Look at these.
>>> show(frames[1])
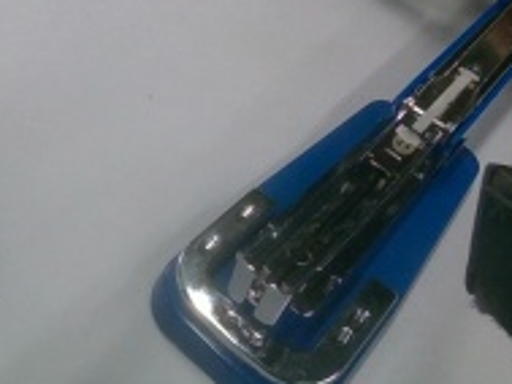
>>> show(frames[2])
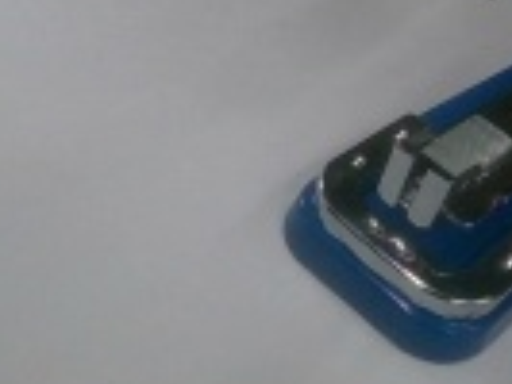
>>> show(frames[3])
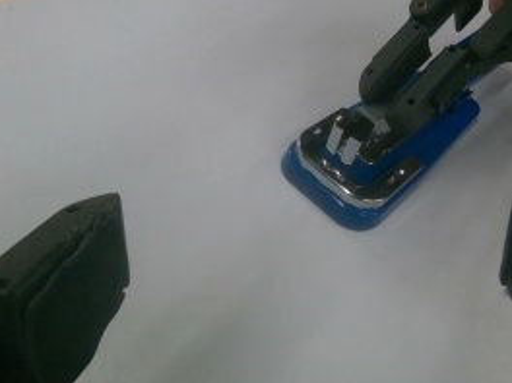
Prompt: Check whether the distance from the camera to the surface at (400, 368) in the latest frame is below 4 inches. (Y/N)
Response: N.

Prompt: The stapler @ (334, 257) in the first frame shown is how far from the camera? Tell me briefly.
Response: Roughly 6.4 inches from the viewpoint.

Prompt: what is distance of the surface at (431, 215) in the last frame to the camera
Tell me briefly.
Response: Roughly 8.2 inches.

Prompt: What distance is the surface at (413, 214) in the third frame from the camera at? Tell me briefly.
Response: Around 8.1 inches.

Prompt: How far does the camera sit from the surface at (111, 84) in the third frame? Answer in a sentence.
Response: Its depth is about 9.3 inches.

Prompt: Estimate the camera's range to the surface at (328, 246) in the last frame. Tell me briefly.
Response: Estimated at 7.4 inches.

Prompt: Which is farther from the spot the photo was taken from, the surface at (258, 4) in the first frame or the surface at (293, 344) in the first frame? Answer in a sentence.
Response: The surface at (258, 4) in the first frame is the more distant one.

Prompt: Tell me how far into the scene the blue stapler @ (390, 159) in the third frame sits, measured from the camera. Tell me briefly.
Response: Roughly 8.0 inches.

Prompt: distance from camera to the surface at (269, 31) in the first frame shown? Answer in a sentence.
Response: The camera is 10.8 inches from the surface at (269, 31) in the first frame shown.

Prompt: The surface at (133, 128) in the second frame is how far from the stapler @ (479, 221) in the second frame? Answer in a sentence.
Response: The distance is about 3.8 inches.

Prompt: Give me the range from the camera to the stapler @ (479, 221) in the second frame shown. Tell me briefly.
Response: Around 7.4 inches.

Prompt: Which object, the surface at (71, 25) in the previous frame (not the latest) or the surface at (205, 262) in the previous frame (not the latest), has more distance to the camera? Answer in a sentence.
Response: It would be the surface at (71, 25) in the previous frame (not the latest).

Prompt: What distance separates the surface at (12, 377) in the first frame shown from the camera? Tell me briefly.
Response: Close to 5.8 inches.

